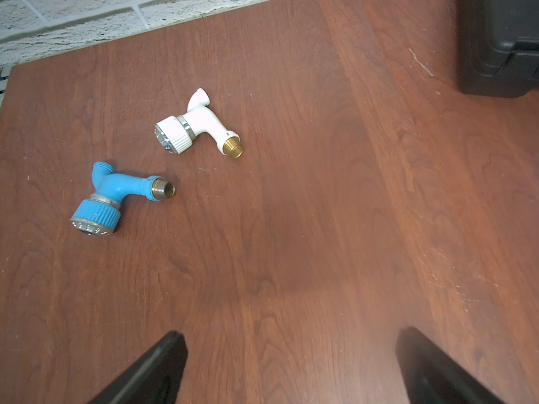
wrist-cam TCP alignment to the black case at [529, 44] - right: 9 inches / up: 5 inches
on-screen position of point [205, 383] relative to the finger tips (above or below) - below
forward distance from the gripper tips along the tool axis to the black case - 8 inches
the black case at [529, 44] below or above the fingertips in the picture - above
